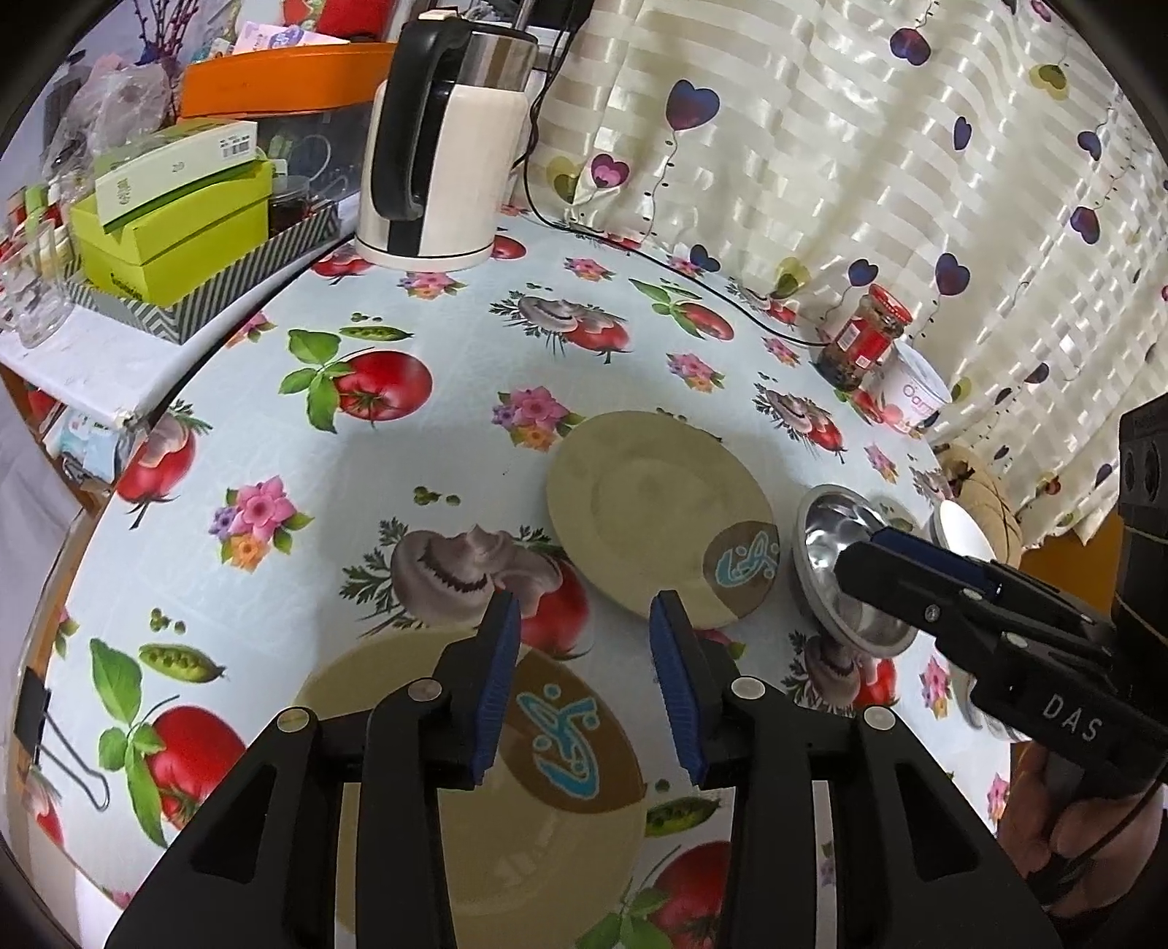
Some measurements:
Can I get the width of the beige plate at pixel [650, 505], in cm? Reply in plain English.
Measured across, the beige plate at pixel [650, 505] comes to 14.5 cm.
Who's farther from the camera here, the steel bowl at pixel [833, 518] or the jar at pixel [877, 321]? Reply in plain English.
Comparing the jar at pixel [877, 321] and the steel bowl at pixel [833, 518], the more distant object is the jar.
